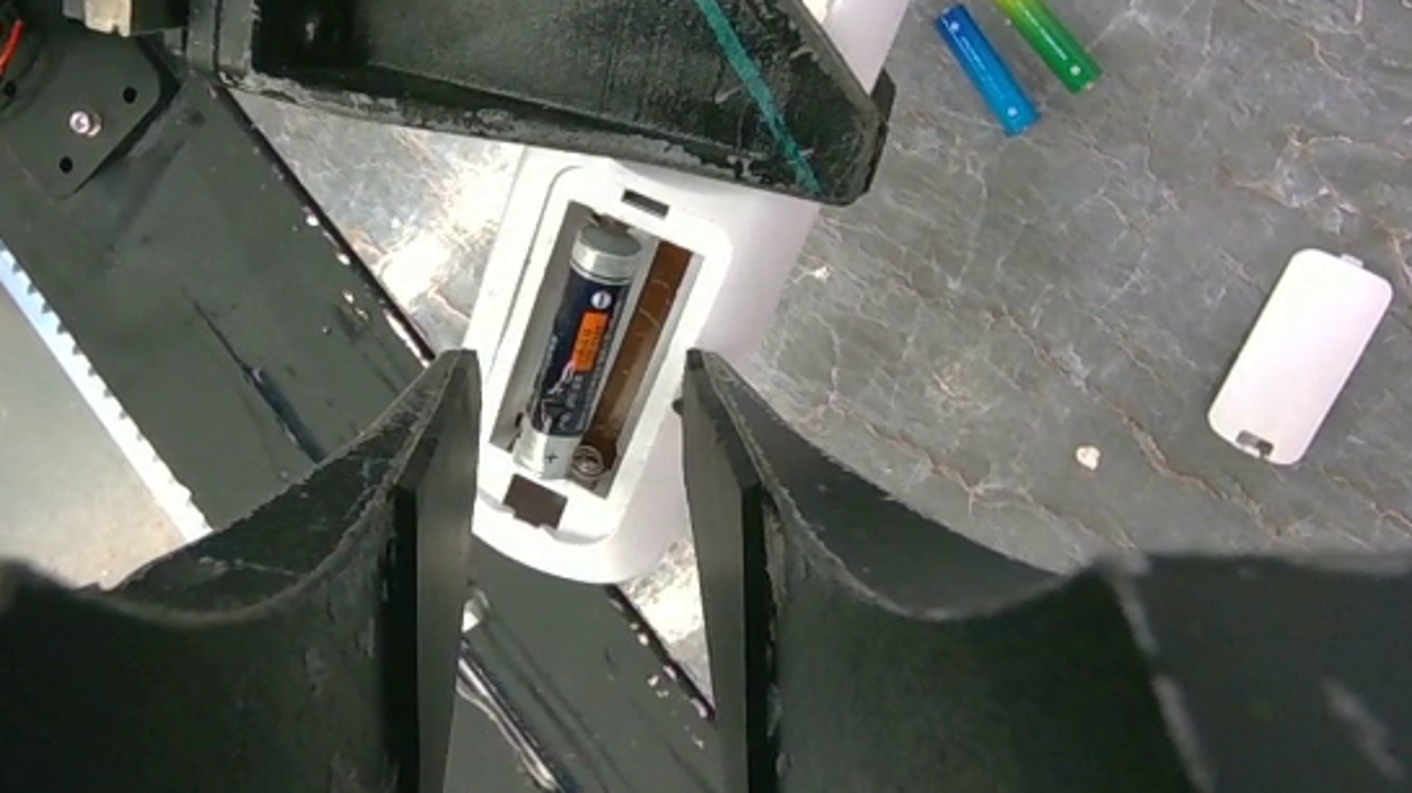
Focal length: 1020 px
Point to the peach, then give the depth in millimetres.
The camera can't see the peach from here.
